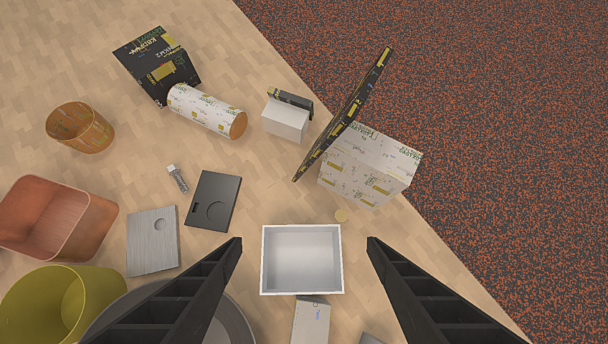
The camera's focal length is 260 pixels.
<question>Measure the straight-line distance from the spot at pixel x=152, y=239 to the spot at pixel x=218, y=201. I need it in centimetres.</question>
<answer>10.9</answer>
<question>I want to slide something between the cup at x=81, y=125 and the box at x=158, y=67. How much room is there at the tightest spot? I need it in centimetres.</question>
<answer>8.1</answer>
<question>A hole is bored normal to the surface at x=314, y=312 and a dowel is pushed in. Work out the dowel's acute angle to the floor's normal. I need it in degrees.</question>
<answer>0</answer>
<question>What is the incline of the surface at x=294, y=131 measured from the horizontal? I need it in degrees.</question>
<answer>89</answer>
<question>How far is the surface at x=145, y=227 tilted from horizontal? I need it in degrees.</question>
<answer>0</answer>
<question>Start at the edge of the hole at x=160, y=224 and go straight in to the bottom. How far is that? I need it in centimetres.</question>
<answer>0.6</answer>
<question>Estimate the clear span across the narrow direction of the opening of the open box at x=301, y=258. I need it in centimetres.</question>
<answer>8.1</answer>
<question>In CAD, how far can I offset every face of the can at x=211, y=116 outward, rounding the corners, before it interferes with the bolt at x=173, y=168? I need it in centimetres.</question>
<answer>7.8</answer>
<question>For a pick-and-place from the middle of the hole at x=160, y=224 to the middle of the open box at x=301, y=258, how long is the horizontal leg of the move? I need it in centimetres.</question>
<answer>22.3</answer>
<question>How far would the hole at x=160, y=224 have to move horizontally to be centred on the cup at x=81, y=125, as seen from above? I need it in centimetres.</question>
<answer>21.4</answer>
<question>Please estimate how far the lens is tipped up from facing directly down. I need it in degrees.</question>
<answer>21</answer>
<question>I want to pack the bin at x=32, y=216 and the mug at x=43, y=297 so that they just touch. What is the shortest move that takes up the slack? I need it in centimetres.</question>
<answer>1.2</answer>
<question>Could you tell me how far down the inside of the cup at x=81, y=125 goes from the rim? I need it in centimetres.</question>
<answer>5.3</answer>
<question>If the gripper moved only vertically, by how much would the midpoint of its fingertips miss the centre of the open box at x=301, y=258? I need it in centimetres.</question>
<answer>0.5</answer>
